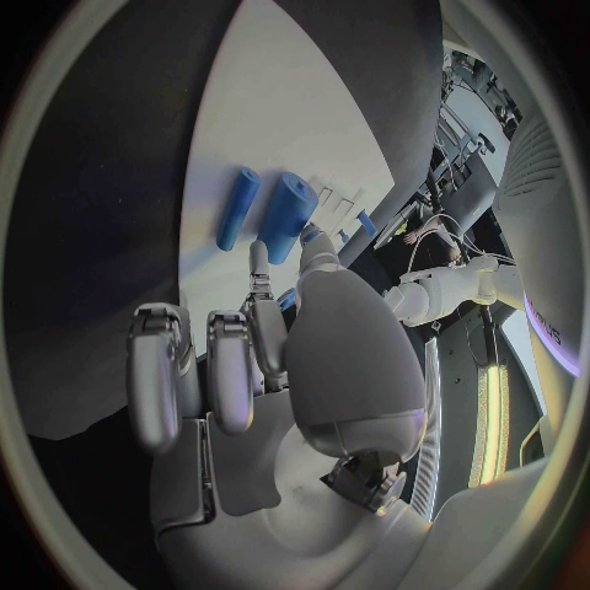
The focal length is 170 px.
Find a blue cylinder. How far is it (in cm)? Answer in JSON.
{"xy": [246, 184], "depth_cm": 8.5}
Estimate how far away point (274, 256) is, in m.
0.14
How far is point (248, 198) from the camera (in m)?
0.09
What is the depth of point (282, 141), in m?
0.09
